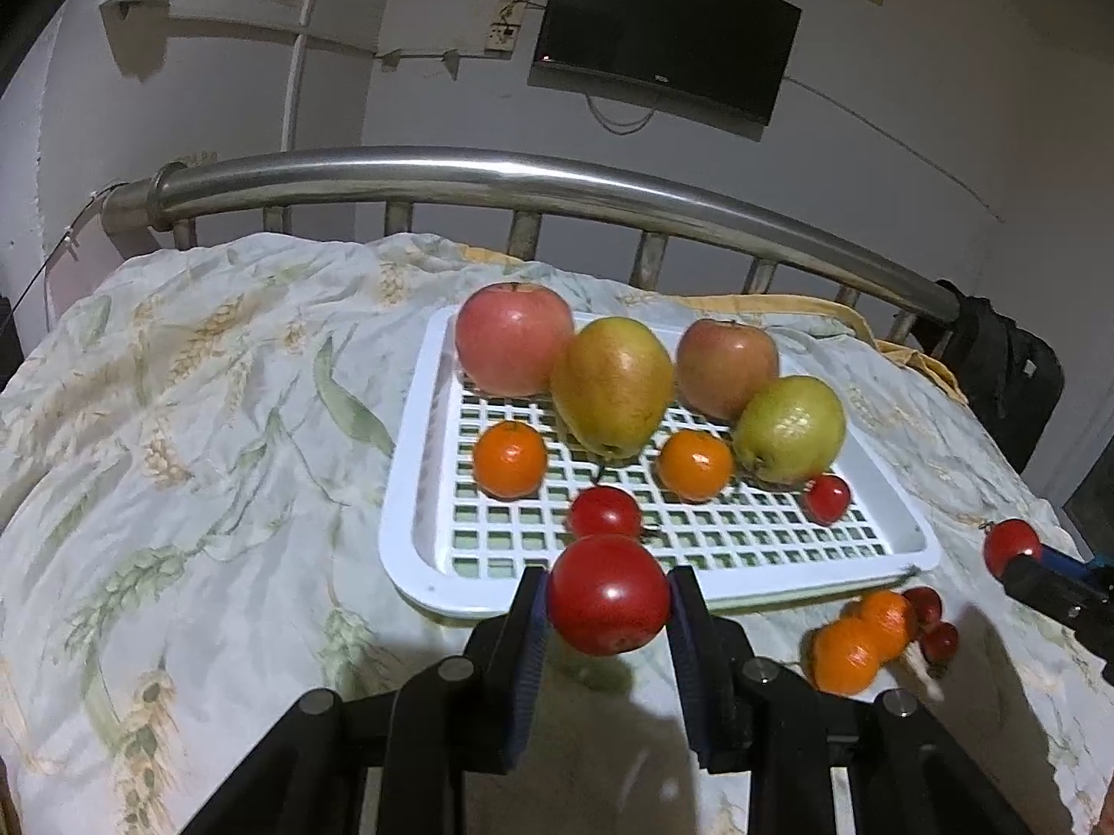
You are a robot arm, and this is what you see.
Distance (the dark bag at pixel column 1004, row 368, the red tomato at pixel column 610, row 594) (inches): 35
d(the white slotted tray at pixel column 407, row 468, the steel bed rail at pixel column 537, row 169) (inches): 14
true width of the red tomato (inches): 1
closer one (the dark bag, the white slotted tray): white slotted tray
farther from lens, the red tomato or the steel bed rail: steel bed rail
